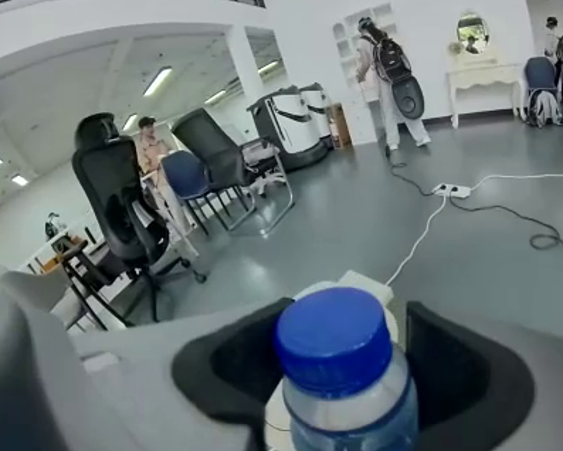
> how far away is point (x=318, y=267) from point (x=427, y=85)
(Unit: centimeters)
around 311.0 centimeters
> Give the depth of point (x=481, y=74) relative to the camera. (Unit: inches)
around 56.8 inches
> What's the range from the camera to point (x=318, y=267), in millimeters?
around 1124 millimeters
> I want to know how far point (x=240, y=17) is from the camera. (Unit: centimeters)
around 262.6 centimeters
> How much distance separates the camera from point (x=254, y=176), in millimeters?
around 1599 millimeters
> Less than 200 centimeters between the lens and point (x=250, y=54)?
nope
